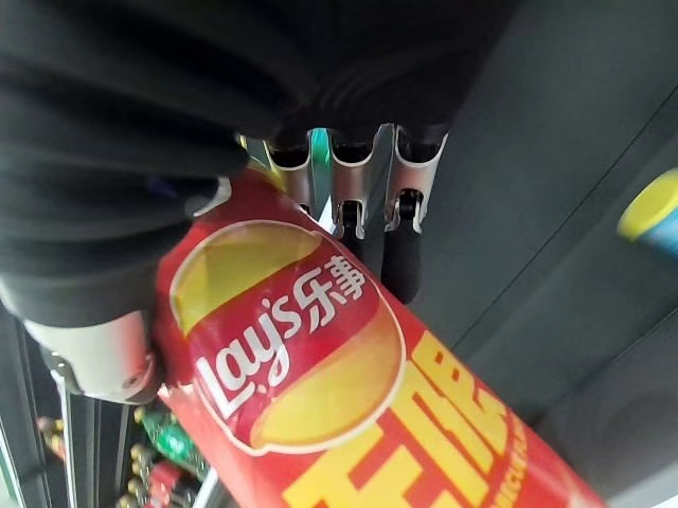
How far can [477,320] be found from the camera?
61.0 cm

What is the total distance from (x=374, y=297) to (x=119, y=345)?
59 mm

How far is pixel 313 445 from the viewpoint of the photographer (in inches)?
2.69

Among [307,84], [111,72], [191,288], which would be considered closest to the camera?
[111,72]

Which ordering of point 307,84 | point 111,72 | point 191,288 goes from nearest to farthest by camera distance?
point 111,72
point 307,84
point 191,288

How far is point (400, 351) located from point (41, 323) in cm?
7.3

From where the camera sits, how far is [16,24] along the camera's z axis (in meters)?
0.04

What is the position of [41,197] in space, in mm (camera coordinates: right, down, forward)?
(-39, -10, 47)

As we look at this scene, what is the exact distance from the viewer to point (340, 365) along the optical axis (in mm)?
76

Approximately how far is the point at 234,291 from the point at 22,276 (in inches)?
1.52

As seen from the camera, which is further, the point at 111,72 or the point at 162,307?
the point at 162,307

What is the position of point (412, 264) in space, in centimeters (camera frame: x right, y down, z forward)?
(3.6, -0.3, 13.6)

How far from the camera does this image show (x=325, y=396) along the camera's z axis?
73mm

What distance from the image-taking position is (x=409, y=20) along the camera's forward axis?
0.05m

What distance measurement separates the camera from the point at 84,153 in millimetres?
44

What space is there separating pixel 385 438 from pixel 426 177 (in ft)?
0.31

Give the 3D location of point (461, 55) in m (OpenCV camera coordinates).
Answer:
(0.027, -0.041, 0.065)

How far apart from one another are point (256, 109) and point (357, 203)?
0.309 ft

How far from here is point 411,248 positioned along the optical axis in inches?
5.36

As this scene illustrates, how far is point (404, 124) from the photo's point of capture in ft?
0.29

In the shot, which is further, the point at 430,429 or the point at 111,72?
the point at 430,429

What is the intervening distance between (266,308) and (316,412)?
2.6 centimetres
